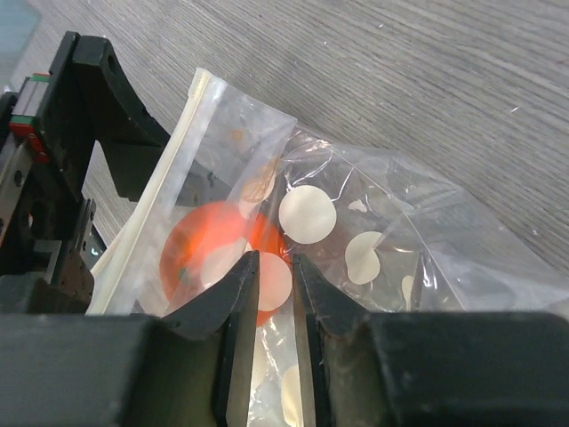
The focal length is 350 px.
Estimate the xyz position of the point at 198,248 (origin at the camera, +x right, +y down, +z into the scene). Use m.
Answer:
(-0.039, 0.015, 0.166)

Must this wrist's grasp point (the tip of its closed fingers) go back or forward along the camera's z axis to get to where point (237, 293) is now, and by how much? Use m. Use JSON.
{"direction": "back", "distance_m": 0.052}

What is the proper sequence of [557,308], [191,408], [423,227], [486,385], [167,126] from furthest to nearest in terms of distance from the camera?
[167,126]
[423,227]
[557,308]
[191,408]
[486,385]

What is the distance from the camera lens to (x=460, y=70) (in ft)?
0.528

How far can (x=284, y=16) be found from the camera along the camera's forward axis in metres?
0.218

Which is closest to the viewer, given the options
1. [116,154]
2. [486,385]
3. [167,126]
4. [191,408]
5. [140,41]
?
[486,385]

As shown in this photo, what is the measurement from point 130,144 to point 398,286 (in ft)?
0.514

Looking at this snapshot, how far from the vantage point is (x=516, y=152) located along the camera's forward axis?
148 millimetres

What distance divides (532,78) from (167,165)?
15.6 cm

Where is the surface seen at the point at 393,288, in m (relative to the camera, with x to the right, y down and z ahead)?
(0.057, 0.035, 0.174)

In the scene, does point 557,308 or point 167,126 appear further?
point 167,126

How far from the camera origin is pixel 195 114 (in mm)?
148

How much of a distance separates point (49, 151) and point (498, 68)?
7.53 inches

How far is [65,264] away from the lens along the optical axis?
14.8 cm

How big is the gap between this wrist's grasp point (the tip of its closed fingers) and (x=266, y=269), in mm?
22

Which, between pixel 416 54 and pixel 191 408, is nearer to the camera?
pixel 191 408

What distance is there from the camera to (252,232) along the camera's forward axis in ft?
0.565

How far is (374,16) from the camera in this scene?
7.28 inches

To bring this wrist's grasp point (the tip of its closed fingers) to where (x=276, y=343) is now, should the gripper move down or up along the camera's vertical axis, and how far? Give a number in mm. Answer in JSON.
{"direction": "down", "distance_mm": 54}

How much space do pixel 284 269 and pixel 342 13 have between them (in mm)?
147

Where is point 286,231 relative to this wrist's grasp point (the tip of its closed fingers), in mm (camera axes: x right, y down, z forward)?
(6, -11, 25)

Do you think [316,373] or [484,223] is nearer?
[316,373]

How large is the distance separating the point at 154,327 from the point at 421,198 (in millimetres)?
156

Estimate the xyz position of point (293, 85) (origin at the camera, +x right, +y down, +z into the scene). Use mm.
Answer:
(9, -81, 214)

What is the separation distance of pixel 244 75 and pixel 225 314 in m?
0.196

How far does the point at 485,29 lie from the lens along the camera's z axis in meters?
0.155

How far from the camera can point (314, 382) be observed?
0.232 feet
